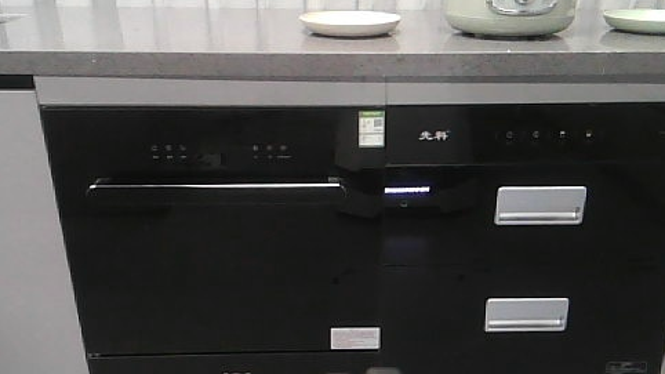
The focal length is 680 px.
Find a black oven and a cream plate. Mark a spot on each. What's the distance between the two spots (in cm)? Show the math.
Black oven: at (479, 247), depth: about 129.3 cm
Cream plate: at (329, 22), depth: about 123.5 cm
Offset across the image: about 49.5 cm
Depth offset = 129.3 - 123.5 = 5.8 cm
Straight-line distance = sqrt(offset across the image^2 + depth offset^2) = sqrt(49.5^2 + 5.8^2) = 49.8 cm
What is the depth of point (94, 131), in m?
1.167
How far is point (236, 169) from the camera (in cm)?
120.8
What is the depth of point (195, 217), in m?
1.235
